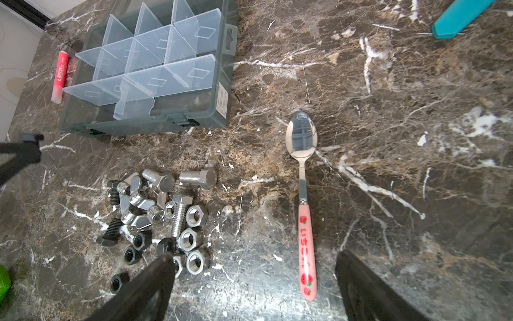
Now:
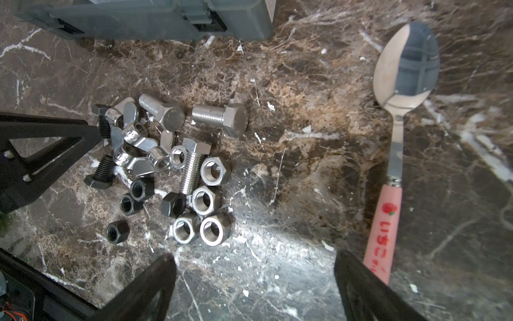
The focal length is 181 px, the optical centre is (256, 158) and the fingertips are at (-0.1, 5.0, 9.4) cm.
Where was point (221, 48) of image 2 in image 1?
[198, 134]
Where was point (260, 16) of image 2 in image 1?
[217, 117]
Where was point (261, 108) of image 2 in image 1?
[225, 168]
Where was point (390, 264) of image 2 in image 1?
[313, 259]
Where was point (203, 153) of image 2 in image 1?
[187, 204]
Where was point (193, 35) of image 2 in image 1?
[179, 129]
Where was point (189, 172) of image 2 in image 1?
[178, 219]
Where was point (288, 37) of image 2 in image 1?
[237, 124]
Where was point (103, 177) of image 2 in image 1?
[111, 236]
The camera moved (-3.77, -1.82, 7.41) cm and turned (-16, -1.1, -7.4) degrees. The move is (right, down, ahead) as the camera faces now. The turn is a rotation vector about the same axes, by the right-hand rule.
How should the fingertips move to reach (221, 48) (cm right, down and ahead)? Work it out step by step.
In image 1: (198, 134)
Lens distortion: small, but non-square pixels can throw off triangulation
Depth ≈ 17.1 cm
Right of the camera ≈ -3.3 cm
Down from the camera ≈ -9.7 cm
From the fingertips = (right, down, depth) − fingertips = (-3.3, -9.7, 17.1) − (-0.1, 5.0, 9.4) = (-3.2, -14.7, 7.7) cm
If I closed now, would that point be between the fingertips? no
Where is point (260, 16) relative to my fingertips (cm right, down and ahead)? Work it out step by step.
In image 1: (217, 117)
Lens distortion: small, but non-square pixels can throw off triangulation
Depth ≈ 13.2 cm
Right of the camera ≈ 0.3 cm
Down from the camera ≈ -9.7 cm
From the fingertips = (right, down, depth) − fingertips = (0.3, -9.7, 13.2) − (-0.1, 5.0, 9.4) = (0.4, -14.7, 3.8) cm
If I closed now, would that point be between the fingertips? no
